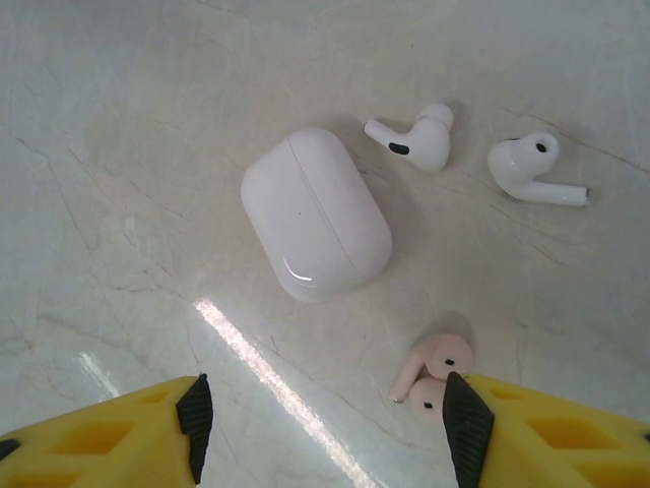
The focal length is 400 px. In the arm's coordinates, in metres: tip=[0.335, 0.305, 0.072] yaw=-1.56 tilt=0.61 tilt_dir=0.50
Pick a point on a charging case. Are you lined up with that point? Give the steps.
Charging case: pixel (315, 214)
Going straight down, the gripper lands at: (375, 349)
Error right in the image ~ -0.015 m
Error up in the image ~ 0.048 m
Image right, in the arm's axes = (cos(yaw), sin(yaw)) = (cos(-1.56), sin(-1.56)) = (0.011, -1.000)
Image up, in the arm's axes = (-sin(yaw), cos(yaw)) = (1.000, 0.011)
Move = error right * image right + error up * image up = -0.015 * (0.011, -1.000) + 0.048 * (1.000, 0.011) = (0.048, 0.016) m
Target = tip + move = (0.335, 0.305) + (0.048, 0.016) = (0.383, 0.321) m
Distance to move = sqrt(0.048**2 + 0.016**2) = 0.051 m
Lined up (within 0.02 m)? 0.051 >= 0.02, so no
